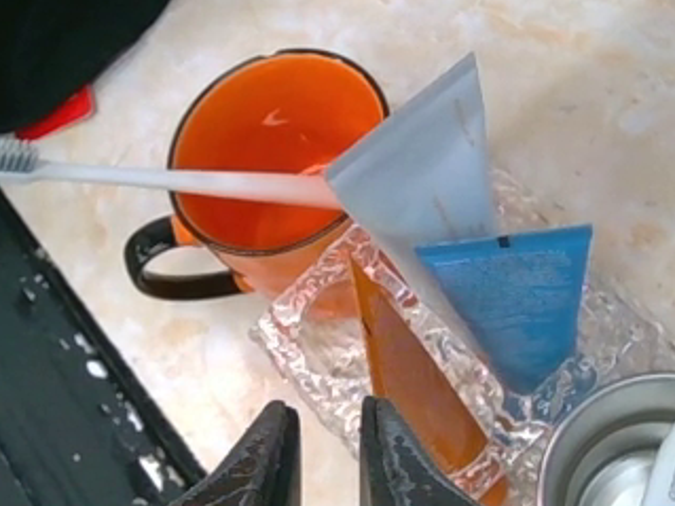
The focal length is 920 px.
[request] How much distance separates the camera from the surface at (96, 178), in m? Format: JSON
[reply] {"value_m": 0.335}
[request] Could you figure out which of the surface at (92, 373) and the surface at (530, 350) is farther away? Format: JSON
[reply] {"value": "surface at (92, 373)"}
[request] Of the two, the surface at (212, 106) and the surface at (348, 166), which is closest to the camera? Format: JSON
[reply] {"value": "surface at (348, 166)"}
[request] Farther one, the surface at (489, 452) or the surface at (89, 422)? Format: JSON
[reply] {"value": "surface at (89, 422)"}
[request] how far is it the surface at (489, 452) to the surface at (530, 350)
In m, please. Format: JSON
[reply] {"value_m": 0.035}
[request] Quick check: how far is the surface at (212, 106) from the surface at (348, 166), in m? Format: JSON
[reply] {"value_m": 0.148}
